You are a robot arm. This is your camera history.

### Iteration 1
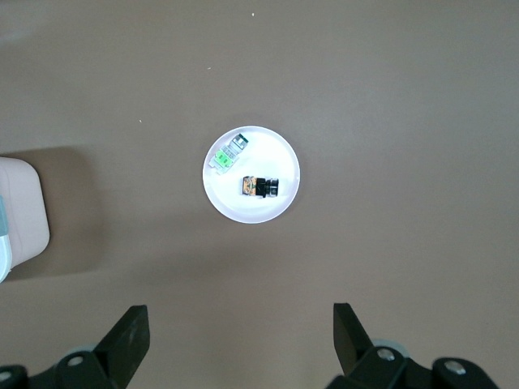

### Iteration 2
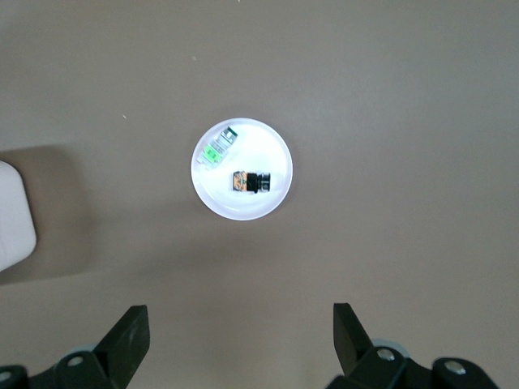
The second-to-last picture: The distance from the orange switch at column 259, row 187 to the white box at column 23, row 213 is 16.7 inches.
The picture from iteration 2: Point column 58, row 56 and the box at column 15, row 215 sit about 11.7 inches from each other.

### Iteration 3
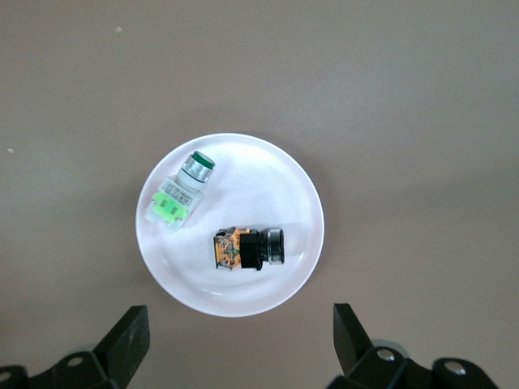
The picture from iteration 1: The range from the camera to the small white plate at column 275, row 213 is 23.9 inches.
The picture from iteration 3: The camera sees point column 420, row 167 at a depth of 12.2 inches.
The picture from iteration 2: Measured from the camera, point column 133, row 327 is 5.2 inches away.
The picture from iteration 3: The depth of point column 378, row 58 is 11.6 inches.
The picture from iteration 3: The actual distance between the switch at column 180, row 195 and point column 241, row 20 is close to 6.8 inches.
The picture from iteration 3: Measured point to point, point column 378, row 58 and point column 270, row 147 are 5.2 inches apart.
